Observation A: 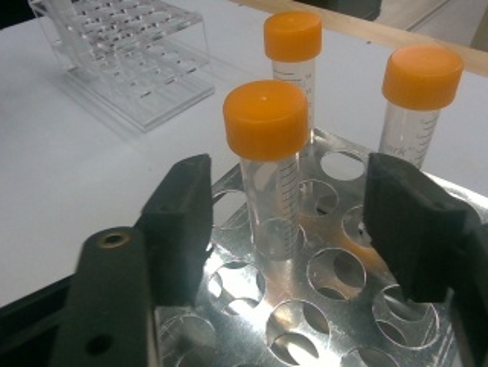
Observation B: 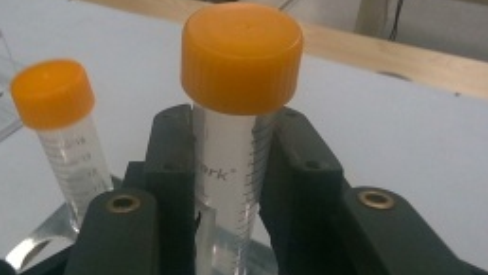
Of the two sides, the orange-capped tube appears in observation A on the right.
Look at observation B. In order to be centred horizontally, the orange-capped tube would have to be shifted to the right.
